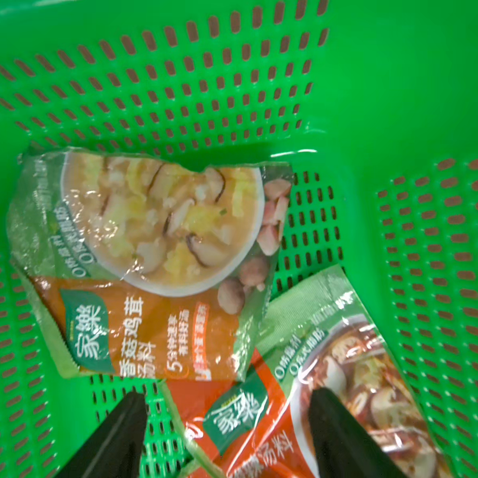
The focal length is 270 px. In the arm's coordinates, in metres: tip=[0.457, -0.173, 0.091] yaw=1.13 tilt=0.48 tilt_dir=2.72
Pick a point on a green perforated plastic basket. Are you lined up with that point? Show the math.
Green perforated plastic basket: at (474, 290)
Spot straight below the gripper: (232, 347)
Error right in the picture ≈ 0.101 m
Error up in the picture ≈ 0.033 m
Picture right, in the arm's axes = (cos(yaw), sin(yaw)) = (cos(1.13), sin(1.13)) = (0.427, 0.904)
Picture up, in the arm's axes = (-sin(yaw), cos(yaw)) = (-0.904, 0.427)
Move = error right * picture right + error up * picture up = 0.101 * (0.427, 0.904) + 0.033 * (-0.904, 0.427) = (0.013, 0.105) m
Goal = tip + move = (0.457, -0.173) + (0.013, 0.105) = (0.470, -0.068) m
Distance to move = sqrt(0.013^2 + 0.105^2) = 0.106 m
Lined up (within 0.02 m)? 0.106 >= 0.02, so no
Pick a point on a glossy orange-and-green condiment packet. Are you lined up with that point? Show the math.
Glossy orange-and-green condiment packet: at (346, 359)
Spot straight below the gripper: (232, 347)
Error right in the picture ≈ 0.069 m
Error up in the picture ≈ -0.015 m
Picture right, in the arm's axes = (cos(yaw), sin(yaw)) = (cos(1.13), sin(1.13)) = (0.427, 0.904)
Picture up, in the arm's axes = (-sin(yaw), cos(yaw)) = (-0.904, 0.427)
Move = error right * picture right + error up * picture up = 0.069 * (0.427, 0.904) + (-0.015) * (-0.904, 0.427) = (0.043, 0.056) m
Goal = tip + move = (0.457, -0.173) + (0.043, 0.056) = (0.500, -0.117) m
Distance to move = sqrt(0.043^2 + 0.056^2) = 0.071 m
Lined up (within 0.02 m)? 0.071 >= 0.02, so no
